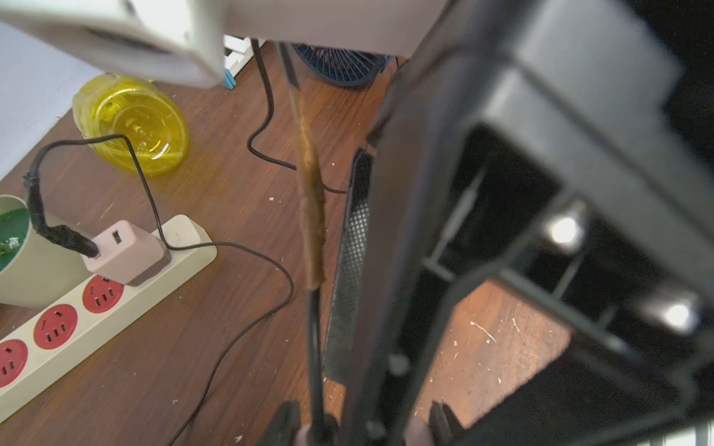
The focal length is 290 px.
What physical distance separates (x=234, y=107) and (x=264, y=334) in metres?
0.283

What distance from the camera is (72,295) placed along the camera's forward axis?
27.2 cm

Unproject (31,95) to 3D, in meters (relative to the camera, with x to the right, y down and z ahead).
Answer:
(-0.432, -0.159, 0.405)

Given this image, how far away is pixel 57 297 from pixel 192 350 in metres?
0.131

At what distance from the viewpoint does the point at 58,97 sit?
1.398 feet

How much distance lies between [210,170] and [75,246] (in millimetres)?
169

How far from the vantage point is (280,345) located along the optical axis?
0.271 metres

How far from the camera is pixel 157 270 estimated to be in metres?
0.268

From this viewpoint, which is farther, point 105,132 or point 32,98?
point 32,98

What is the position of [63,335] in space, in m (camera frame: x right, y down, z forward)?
(-0.262, 0.094, 0.259)

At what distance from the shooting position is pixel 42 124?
0.420 m

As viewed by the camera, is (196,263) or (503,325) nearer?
(503,325)

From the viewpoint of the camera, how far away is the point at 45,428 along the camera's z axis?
0.262 m

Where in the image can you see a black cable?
(311, 215)

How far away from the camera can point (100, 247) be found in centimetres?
22.9

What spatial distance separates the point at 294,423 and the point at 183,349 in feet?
0.848

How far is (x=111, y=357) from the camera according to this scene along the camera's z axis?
0.928 ft

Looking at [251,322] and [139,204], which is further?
[139,204]
